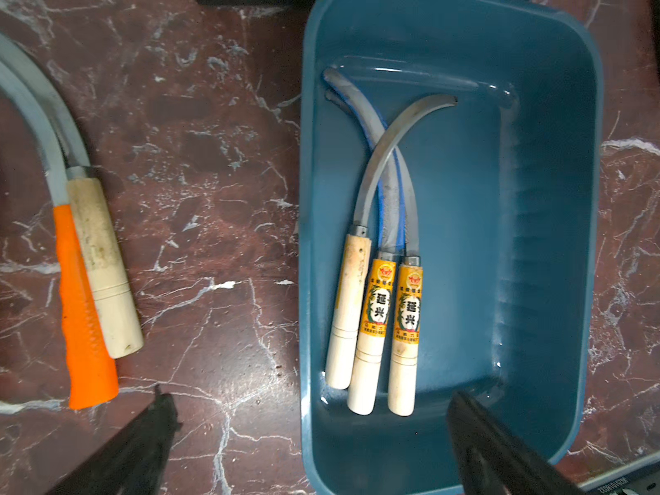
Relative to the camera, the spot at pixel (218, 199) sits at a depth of 0.233 metres.
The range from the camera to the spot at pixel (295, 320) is 0.257 metres.
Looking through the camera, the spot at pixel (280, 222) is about 0.248 metres away.
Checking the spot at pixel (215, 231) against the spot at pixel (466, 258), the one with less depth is the spot at pixel (215, 231).
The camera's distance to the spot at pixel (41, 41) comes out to 0.193 metres.
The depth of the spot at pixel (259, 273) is 0.246 metres.
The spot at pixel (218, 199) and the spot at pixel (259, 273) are 0.070 metres apart.
